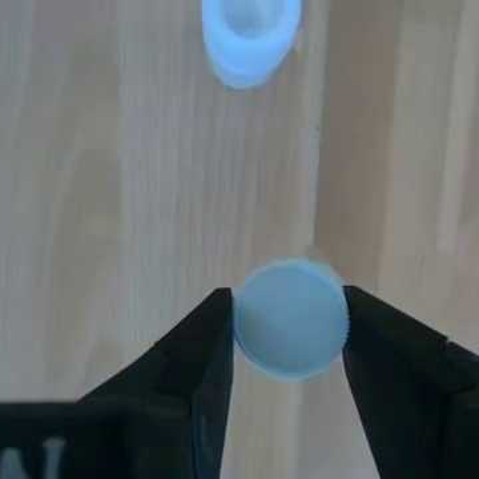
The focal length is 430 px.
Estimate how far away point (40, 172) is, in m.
0.20
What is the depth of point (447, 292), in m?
0.26
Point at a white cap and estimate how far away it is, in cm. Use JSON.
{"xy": [290, 308], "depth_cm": 9.7}
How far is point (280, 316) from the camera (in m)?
0.10
